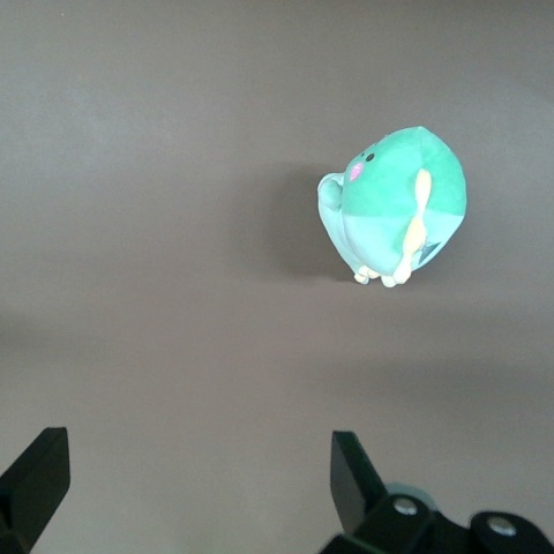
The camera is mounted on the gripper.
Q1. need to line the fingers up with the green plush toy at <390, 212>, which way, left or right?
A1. Horizontally, the green plush toy at <390, 212> is offset from the gripper to the right.

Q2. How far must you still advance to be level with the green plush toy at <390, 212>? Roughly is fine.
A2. The approach depth from the fingertips to the green plush toy at <390, 212> is about 21 cm.

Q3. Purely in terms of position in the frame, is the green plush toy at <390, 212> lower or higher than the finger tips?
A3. The green plush toy at <390, 212> is higher in the frame.

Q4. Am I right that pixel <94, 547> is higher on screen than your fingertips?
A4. No.

